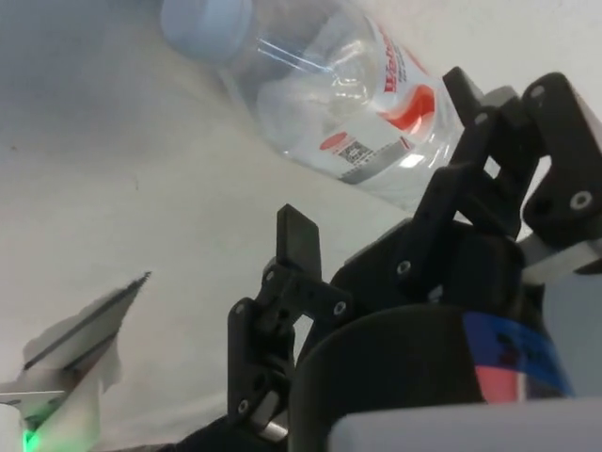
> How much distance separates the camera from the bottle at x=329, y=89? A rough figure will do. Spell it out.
Nine inches
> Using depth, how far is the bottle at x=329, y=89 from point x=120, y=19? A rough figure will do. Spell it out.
Three inches
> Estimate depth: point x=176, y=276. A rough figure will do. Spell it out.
Seventeen inches
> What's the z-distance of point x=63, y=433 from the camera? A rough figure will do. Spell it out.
Nineteen inches
